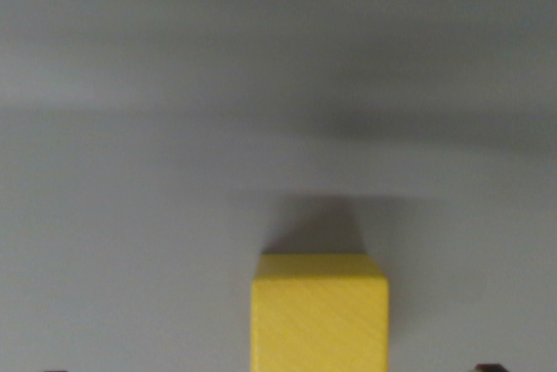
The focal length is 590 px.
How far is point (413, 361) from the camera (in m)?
0.235
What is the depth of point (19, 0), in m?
0.227
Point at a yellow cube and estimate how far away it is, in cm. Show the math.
Position in the image: (321, 305)
Opposite edges: (251, 326), (387, 326)
Size in pixels = 387 - 251 = 136 px
Real size ≈ 4.3 cm
Depth = focal length × real size / size in pixels = 590 × 4.3 / 136 = 18.7 cm
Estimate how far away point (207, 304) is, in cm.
23.3
